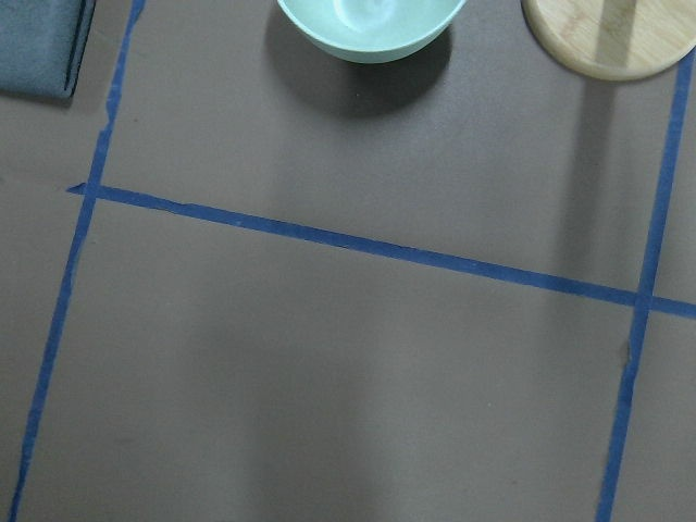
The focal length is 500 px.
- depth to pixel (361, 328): 35.6 cm
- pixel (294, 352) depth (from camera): 35.7 cm
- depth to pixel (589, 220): 35.2 cm
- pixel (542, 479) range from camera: 34.4 cm
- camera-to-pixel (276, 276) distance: 36.1 cm
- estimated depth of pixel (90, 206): 37.1 cm
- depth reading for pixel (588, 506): 34.1 cm
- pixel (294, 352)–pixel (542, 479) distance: 19.1 cm
